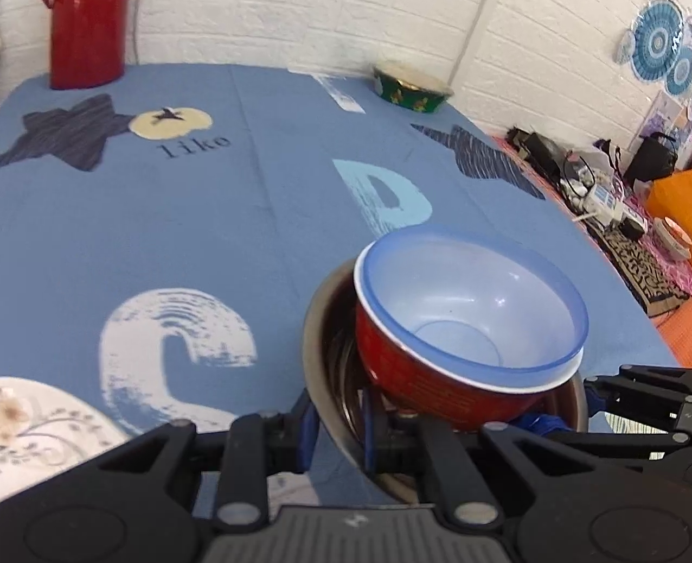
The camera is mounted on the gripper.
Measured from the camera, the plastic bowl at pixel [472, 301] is 18.0 centimeters away.
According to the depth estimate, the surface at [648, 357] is 35.9 centimeters from the camera.
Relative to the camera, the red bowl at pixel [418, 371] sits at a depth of 12.9 centimeters.
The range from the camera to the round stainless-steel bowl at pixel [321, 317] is 16.2 centimeters.
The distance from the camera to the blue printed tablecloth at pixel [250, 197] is 36.3 centimeters.
